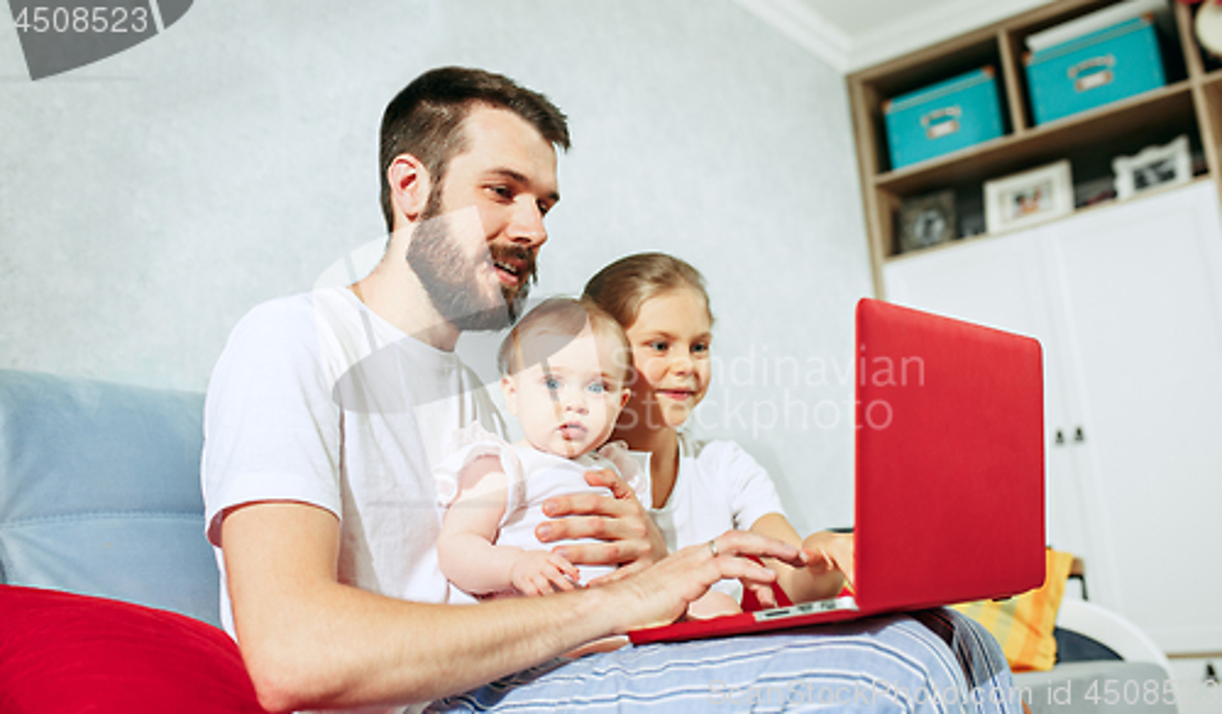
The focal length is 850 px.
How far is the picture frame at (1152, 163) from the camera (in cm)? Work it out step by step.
Opposite edges: (1114, 178), (1191, 156)
Physical span ≈ 26.3 cm
Span in the image = √((1191 − 1114)² + (178 − 156)²) = 80 px
Depth = focal length × physical span / span in the image = 850 × 26.3 / 80 = 279.4 cm
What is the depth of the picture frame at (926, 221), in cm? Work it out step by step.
Opposite edges: (952, 190), (901, 251)
Physical span ≈ 30.5 cm
Span in the image = √((952 − 901)² + (251 − 190)²) = 80 px
Depth = focal length × physical span / span in the image = 850 × 30.5 / 80 = 324.1 cm
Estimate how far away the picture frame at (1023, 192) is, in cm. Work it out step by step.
Opposite edges: (984, 210), (1072, 185)
Physical span ≈ 33.2 cm
Span in the image = √((1072 − 984)² + (210 − 185)²) = 91 px
Depth = focal length × physical span / span in the image = 850 × 33.2 / 91 = 310.1 cm
